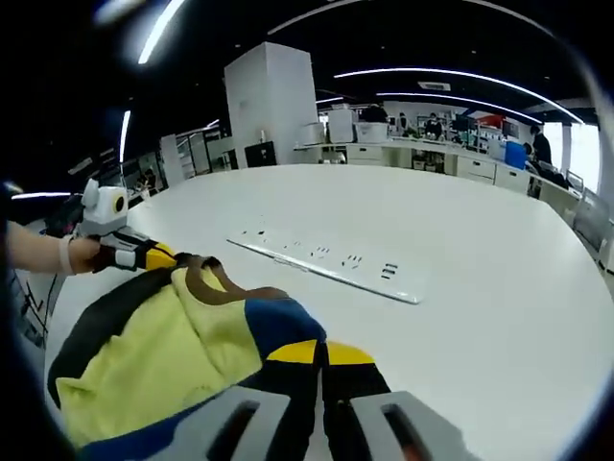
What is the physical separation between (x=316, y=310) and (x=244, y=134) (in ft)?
10.31

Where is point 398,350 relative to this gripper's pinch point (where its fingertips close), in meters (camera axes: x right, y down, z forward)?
(0.050, 0.024, 0.003)

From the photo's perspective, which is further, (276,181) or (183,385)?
(276,181)

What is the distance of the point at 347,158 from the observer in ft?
6.68

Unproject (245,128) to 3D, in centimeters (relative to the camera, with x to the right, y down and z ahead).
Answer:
(-107.9, -173.7, 249.3)

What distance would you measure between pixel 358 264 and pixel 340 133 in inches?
85.60

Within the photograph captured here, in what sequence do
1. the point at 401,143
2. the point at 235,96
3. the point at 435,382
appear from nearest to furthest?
the point at 435,382
the point at 401,143
the point at 235,96

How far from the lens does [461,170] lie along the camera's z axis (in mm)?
1449

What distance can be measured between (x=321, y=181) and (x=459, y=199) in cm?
36.2

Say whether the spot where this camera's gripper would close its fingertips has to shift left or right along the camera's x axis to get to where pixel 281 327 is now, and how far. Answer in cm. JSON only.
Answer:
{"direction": "left", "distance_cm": 3.6}

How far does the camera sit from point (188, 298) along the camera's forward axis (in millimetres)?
169

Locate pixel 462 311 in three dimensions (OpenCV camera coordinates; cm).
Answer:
(13.4, 6.1, 14.5)

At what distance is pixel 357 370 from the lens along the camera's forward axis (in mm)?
73

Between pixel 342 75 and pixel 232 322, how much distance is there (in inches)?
212.24

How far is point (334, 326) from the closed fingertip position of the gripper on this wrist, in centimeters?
3.4

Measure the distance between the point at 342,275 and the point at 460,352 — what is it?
142 mm

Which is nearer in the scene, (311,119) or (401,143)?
(401,143)

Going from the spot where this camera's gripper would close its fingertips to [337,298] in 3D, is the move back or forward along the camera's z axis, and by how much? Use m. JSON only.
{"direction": "forward", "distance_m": 0.060}

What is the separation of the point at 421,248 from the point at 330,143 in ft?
7.36

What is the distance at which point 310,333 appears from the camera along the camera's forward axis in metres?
0.12

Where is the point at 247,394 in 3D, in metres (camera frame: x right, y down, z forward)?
(-0.024, 0.050, 0.052)

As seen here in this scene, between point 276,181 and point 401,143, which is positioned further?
point 401,143

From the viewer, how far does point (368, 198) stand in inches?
15.64

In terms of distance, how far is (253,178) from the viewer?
749mm

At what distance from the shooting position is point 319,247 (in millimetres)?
264

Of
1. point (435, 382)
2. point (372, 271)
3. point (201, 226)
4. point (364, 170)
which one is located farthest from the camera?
point (364, 170)

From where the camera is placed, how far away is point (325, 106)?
4531 millimetres
